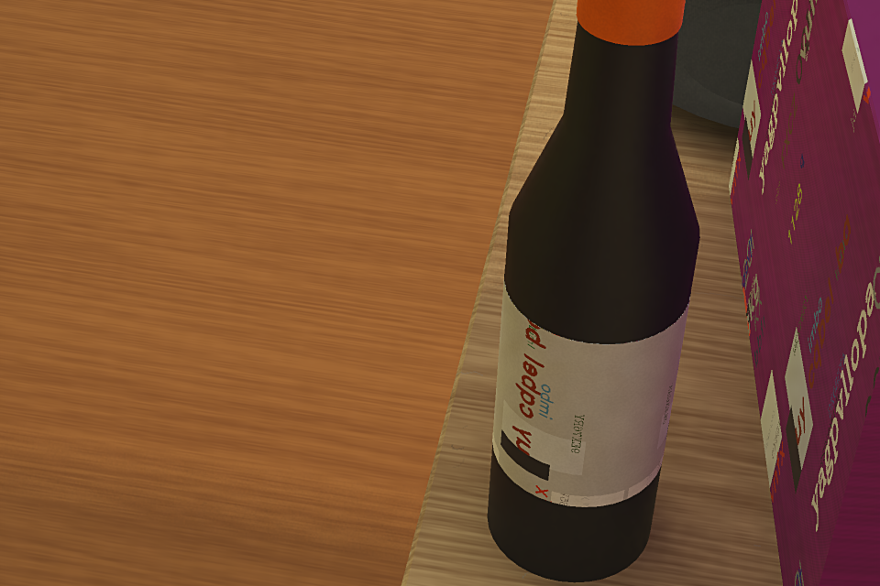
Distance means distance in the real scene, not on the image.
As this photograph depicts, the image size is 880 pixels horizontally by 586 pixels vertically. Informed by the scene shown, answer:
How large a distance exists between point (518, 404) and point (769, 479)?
13.0 centimetres

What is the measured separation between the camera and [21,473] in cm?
157.0

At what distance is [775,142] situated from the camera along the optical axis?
2.152 ft

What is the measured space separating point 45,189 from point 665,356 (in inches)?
57.43

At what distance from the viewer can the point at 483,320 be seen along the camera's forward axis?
2.289 ft

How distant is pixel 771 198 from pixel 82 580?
3.197 ft

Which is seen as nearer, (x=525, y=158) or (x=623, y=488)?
(x=623, y=488)

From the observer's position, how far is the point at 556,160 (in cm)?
50.1

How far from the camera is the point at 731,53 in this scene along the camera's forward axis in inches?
33.41

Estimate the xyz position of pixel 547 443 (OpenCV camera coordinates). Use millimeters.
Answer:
(35, 50, 553)

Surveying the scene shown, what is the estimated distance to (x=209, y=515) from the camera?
153.9cm

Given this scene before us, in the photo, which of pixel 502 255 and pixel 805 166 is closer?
pixel 805 166

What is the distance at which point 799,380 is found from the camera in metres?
0.585

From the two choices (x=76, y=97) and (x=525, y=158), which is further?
(x=76, y=97)

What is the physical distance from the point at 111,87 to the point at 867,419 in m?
1.671

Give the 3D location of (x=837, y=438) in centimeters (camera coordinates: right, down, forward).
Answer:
(12.3, 4.5, 52.2)

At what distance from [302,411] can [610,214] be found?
1169 millimetres

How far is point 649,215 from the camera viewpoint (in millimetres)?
498

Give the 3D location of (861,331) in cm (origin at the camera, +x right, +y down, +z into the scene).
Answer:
(12.5, 1.2, 49.8)

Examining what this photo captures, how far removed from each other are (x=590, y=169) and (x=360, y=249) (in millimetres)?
1345

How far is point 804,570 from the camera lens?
0.561 metres

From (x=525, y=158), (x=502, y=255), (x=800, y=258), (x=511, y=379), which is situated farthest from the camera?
(x=525, y=158)

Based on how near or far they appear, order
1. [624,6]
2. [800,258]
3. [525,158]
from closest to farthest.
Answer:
[624,6], [800,258], [525,158]
